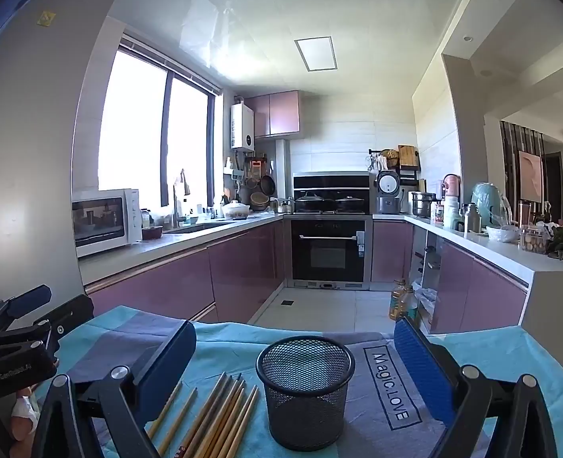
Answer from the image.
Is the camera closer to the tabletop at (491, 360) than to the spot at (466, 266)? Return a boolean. true
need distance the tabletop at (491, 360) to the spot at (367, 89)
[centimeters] Straight line: 301.8 centimeters.
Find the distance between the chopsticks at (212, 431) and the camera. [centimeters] The chopsticks at (212, 431) sits about 19.0 centimeters away.
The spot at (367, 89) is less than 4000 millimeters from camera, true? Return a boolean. true
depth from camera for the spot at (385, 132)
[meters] That's 2.642 meters.
